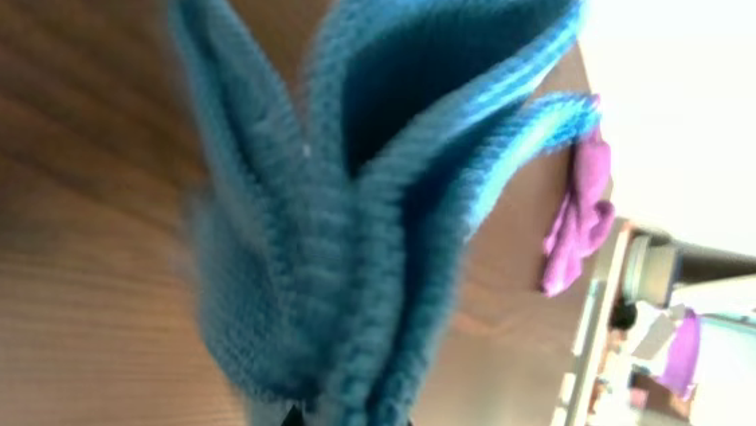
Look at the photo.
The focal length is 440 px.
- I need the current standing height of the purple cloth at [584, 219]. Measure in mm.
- 40 millimetres
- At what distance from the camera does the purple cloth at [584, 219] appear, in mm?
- 545 millimetres
